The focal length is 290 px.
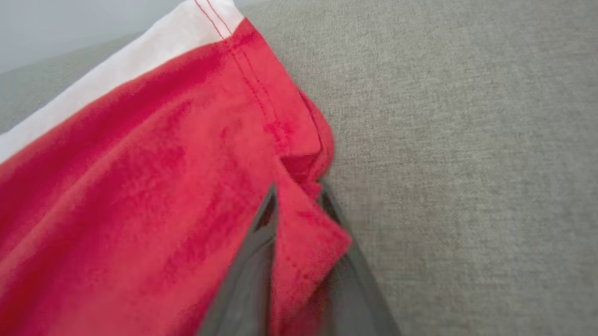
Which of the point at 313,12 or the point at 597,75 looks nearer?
the point at 597,75

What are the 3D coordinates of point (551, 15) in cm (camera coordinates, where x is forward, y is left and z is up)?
(10.2, -9.3, 5.7)

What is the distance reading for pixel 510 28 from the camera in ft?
0.342

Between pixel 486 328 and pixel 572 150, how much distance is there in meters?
0.055

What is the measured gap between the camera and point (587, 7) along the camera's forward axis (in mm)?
99

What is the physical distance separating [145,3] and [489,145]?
435 mm

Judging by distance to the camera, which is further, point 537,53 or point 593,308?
point 537,53

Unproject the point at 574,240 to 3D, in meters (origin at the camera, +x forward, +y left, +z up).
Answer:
(0.065, -0.067, -0.018)

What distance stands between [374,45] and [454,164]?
65mm

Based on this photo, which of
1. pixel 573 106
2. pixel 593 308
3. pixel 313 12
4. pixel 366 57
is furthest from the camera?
pixel 313 12

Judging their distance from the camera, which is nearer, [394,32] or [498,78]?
[498,78]

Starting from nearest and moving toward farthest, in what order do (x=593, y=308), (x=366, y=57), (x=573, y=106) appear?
1. (x=593, y=308)
2. (x=573, y=106)
3. (x=366, y=57)

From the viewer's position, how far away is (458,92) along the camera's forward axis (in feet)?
0.316

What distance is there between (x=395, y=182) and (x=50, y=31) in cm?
54.8

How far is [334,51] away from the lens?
0.418 ft

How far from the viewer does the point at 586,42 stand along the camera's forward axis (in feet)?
0.299

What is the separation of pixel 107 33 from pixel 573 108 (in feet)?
1.690

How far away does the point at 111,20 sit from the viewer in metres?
0.399

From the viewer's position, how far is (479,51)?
0.337 ft

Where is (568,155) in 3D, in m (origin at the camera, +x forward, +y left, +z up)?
(0.075, -0.074, 0.004)

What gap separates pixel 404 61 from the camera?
11.1 cm

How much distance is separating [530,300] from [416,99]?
6.8cm

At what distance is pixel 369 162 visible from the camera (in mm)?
93
